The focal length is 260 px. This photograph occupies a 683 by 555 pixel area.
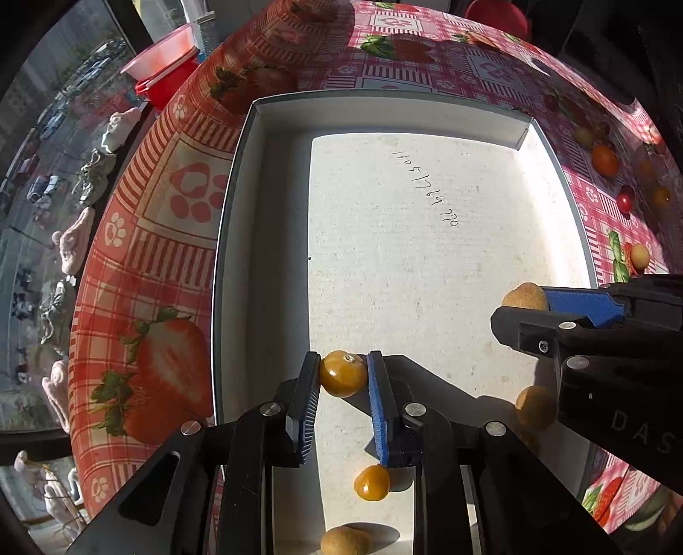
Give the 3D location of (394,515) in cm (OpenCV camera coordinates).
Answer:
(2.9, 13.1, 11.0)

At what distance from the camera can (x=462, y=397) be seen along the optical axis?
0.12 m

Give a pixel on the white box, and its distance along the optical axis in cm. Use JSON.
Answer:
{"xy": [239, 179], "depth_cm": 12.7}

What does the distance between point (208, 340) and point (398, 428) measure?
118 mm

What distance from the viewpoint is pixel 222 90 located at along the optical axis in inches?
5.94

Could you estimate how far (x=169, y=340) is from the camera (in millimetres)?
128

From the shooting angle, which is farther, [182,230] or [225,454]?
[182,230]

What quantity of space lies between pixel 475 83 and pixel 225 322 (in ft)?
1.04

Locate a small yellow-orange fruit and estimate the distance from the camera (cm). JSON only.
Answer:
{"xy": [342, 372], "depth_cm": 10.8}

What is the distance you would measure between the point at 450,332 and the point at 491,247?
0.06 metres

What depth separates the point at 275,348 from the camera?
13.3 cm

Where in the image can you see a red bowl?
(164,73)

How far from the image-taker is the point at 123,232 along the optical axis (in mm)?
105

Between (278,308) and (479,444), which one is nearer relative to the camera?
(479,444)

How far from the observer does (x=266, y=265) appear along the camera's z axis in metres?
0.14

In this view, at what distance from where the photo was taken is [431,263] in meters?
0.14

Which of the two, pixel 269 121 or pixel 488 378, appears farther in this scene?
pixel 269 121

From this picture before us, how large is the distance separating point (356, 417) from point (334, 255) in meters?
0.09

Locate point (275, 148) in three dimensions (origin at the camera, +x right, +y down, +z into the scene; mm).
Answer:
(-48, -100, 160)

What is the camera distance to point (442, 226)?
0.14 meters
